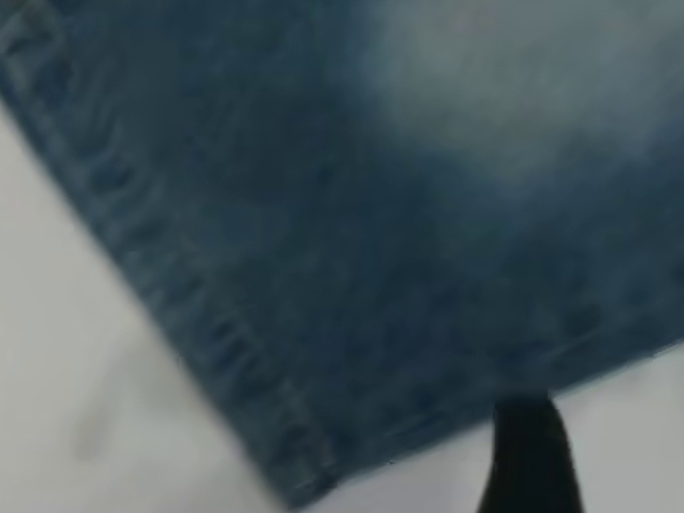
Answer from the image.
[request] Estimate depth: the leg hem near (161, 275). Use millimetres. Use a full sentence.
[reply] The photo places the leg hem near (161, 275) at a depth of 301 mm.
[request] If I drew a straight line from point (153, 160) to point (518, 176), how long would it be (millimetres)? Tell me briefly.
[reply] Between point (153, 160) and point (518, 176), the distance is 107 mm.
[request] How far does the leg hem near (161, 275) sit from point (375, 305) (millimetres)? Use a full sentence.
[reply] Going straight from point (375, 305) to the leg hem near (161, 275) covers 64 mm.
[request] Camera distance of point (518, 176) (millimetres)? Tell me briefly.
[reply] The camera is separated from point (518, 176) by 297 mm.
